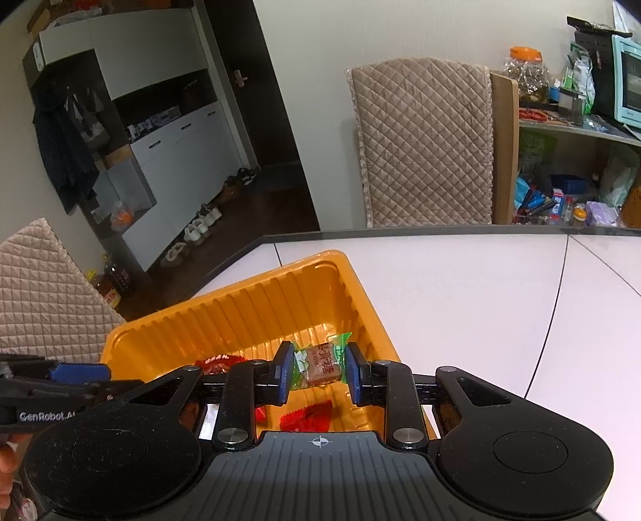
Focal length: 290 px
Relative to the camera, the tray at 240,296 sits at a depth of 27.6 centimetres.
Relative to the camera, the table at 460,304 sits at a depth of 28.2 centimetres.
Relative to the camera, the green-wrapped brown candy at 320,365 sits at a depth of 13.7 centimetres.
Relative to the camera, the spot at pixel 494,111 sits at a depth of 66.5 centimetres.
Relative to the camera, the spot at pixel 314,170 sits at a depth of 125.9 centimetres.
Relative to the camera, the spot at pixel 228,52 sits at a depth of 219.6 centimetres.
